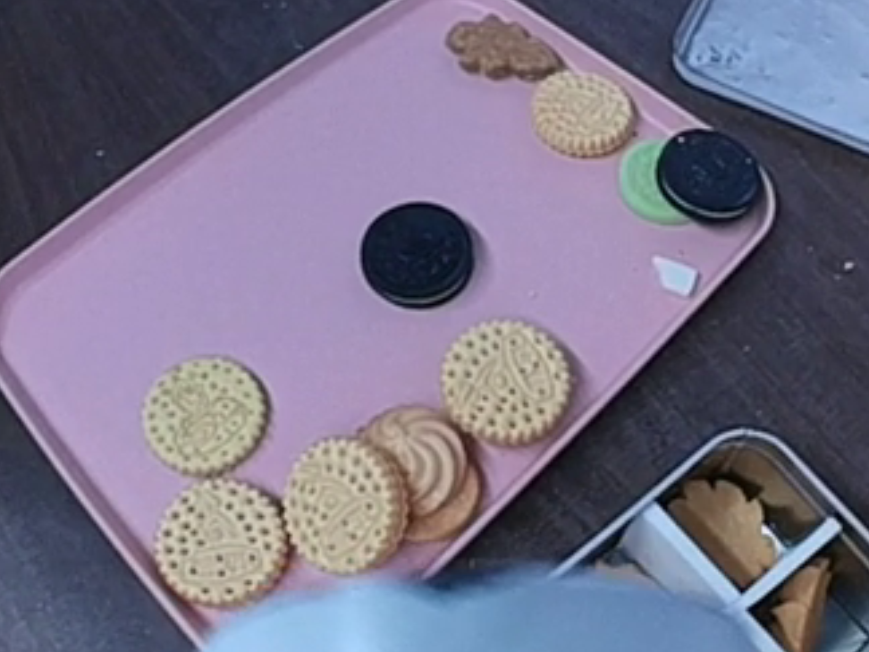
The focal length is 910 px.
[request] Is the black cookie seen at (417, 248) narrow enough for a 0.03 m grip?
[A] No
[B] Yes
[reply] A
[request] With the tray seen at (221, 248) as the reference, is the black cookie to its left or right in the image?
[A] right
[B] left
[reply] A
